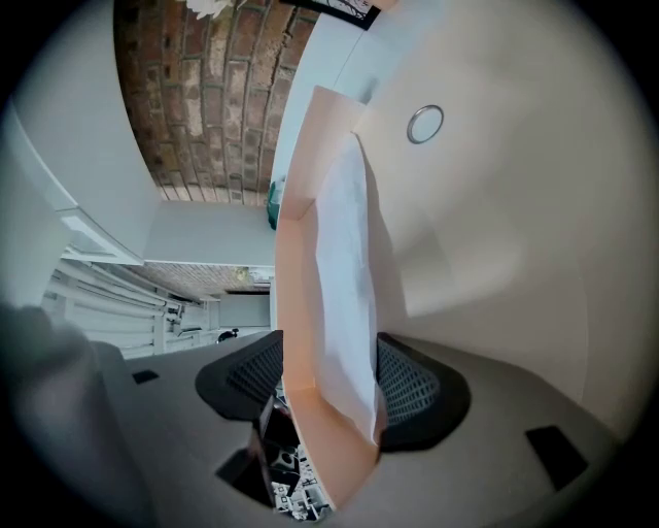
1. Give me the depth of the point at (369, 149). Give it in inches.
approx. 4.9 in
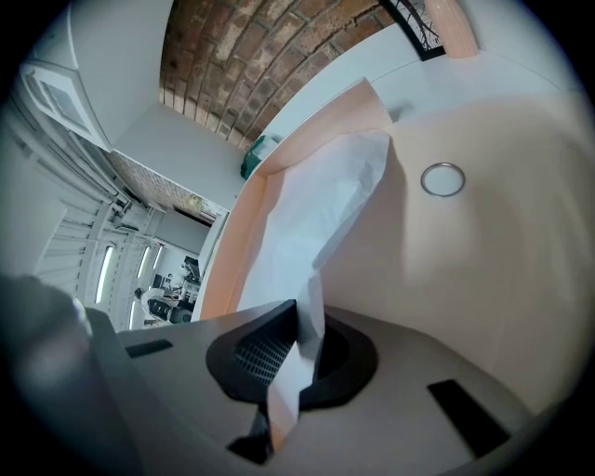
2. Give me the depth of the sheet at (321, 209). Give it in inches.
approx. 5.3 in
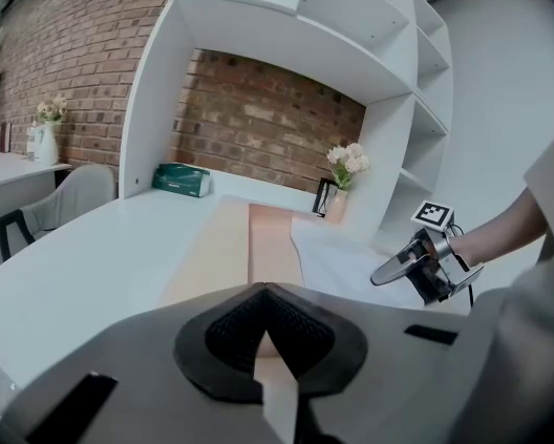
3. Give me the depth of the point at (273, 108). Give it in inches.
approx. 20.5 in
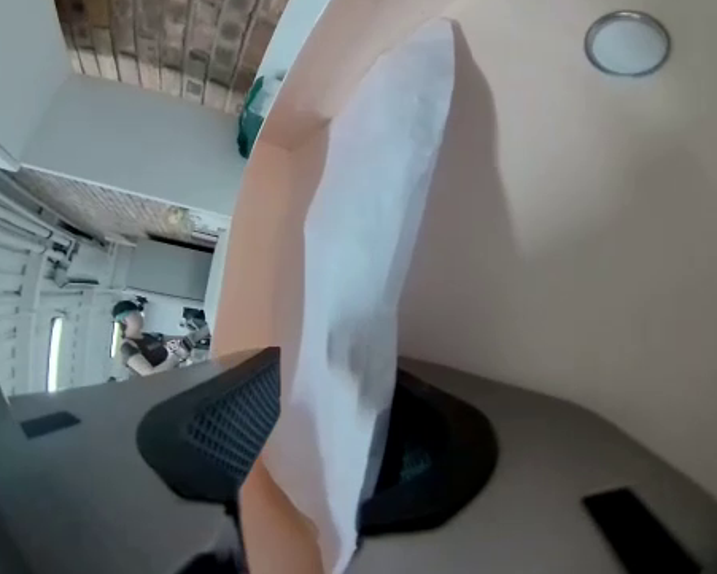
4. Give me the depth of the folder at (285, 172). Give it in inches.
approx. 7.2 in
